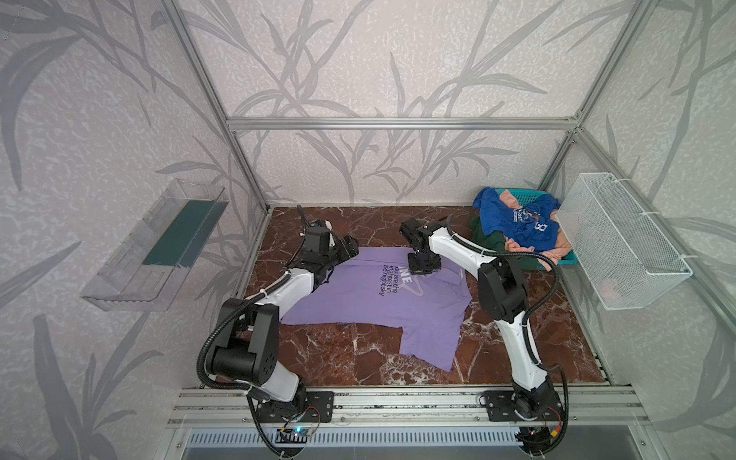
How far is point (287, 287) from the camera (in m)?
0.568
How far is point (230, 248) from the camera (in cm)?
103.1
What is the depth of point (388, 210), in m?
1.236
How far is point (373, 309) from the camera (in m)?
0.921
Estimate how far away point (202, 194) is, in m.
0.892
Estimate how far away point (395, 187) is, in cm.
122.3
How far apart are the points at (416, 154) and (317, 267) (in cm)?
63.3
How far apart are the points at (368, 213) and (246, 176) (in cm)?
50.5
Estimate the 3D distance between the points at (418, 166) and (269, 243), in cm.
66.6
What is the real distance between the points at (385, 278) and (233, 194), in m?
0.648
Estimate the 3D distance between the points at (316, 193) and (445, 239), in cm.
73.3
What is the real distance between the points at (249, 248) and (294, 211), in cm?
23.8
